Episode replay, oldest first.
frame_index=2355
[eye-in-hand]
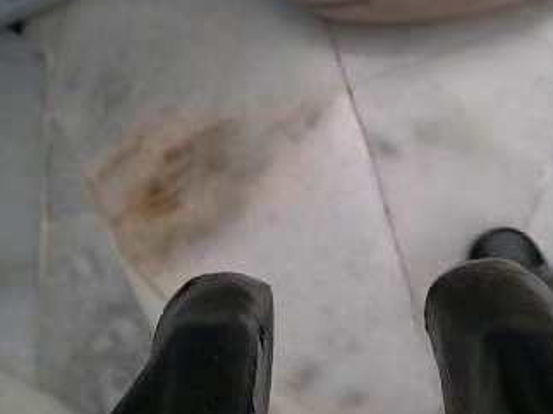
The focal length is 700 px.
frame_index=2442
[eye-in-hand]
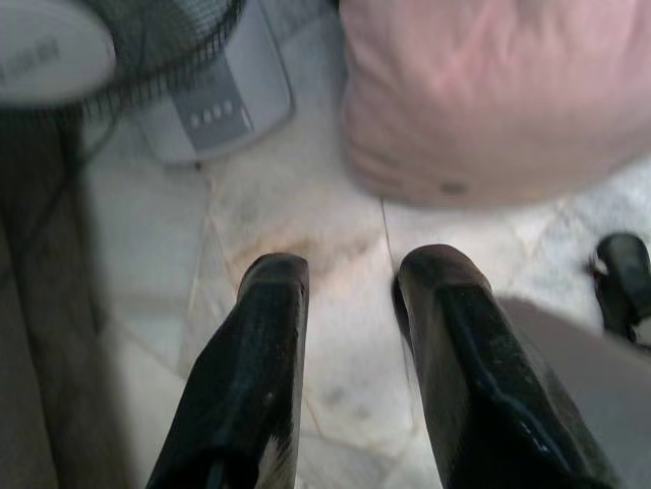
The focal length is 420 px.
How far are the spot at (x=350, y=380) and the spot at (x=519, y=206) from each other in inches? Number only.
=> 14.3
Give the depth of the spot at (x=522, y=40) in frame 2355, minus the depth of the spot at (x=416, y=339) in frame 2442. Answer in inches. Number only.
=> 20.4
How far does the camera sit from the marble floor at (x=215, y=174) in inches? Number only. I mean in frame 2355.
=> 25.6
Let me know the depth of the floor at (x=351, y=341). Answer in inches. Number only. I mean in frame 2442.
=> 25.1
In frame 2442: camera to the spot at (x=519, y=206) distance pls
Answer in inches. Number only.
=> 23.7
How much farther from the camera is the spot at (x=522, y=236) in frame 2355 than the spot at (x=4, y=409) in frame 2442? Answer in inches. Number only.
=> 7.1
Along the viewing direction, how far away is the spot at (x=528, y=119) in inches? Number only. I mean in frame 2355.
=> 23.9
